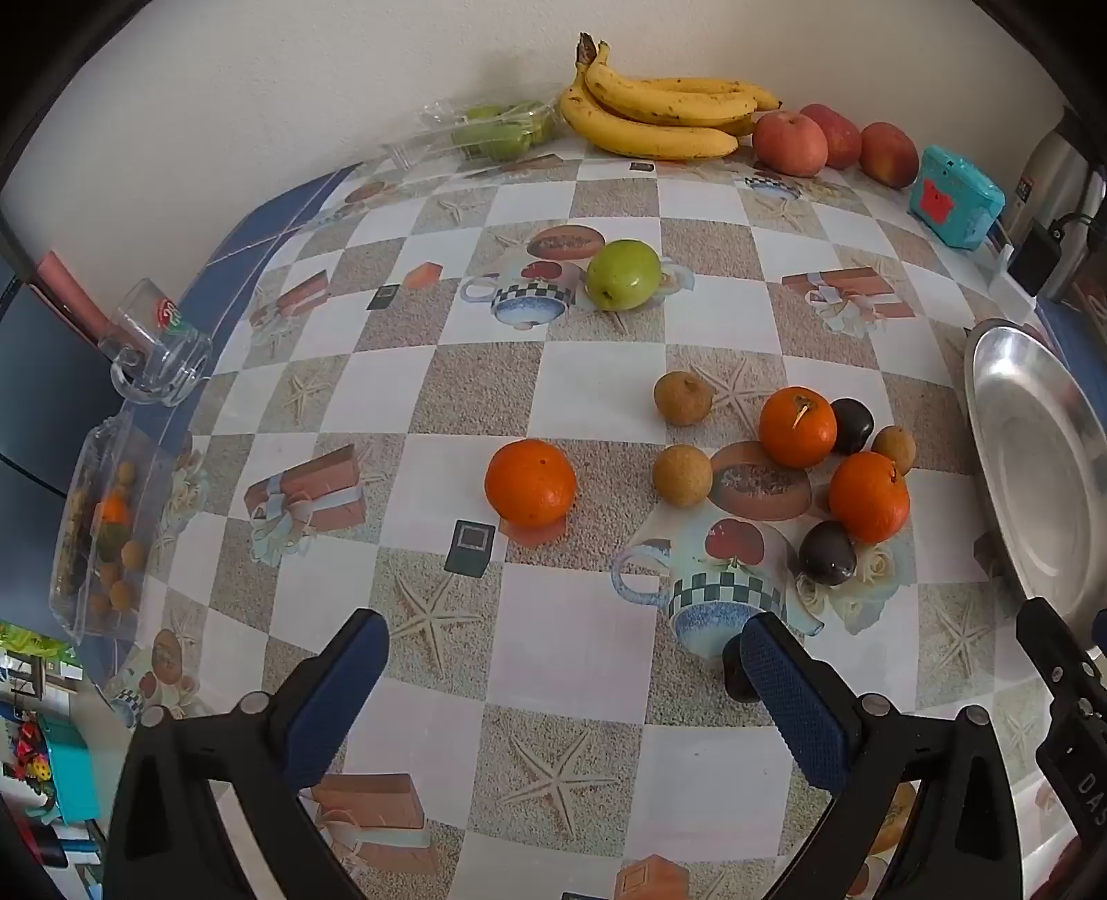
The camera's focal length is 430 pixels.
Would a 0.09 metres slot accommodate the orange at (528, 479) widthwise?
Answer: yes
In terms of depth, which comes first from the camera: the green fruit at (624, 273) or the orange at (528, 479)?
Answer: orange
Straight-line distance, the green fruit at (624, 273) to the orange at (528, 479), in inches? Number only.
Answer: 4.8
